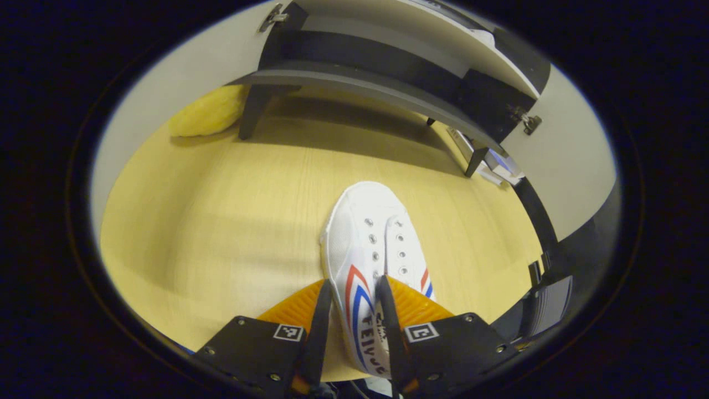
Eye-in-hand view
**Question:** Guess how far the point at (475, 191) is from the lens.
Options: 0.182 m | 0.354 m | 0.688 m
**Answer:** 0.354 m

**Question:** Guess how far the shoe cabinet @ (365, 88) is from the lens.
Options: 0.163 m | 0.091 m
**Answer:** 0.163 m

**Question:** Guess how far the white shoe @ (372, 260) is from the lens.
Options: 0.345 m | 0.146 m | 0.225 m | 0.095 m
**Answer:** 0.146 m

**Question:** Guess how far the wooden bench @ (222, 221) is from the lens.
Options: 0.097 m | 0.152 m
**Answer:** 0.152 m

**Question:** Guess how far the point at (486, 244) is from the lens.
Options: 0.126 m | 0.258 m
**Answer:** 0.258 m

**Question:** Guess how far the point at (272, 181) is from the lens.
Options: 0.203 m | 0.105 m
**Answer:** 0.203 m

